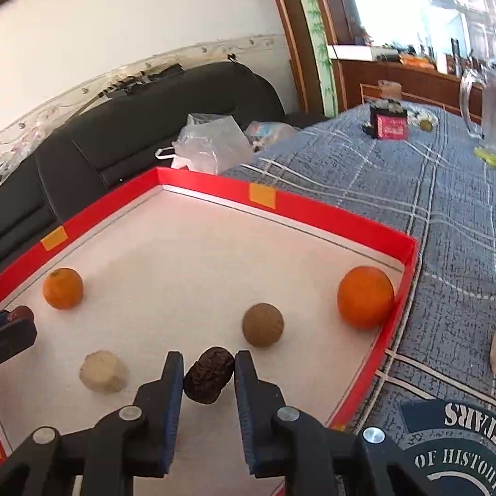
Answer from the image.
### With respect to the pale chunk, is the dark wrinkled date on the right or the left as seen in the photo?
right

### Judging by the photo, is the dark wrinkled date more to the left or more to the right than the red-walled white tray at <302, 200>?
left

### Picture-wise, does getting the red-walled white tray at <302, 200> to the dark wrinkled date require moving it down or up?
down

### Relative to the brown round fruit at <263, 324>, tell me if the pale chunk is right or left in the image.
left

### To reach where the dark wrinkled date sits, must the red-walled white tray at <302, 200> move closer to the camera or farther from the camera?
closer

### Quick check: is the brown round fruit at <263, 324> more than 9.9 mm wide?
yep

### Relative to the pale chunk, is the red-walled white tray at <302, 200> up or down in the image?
up

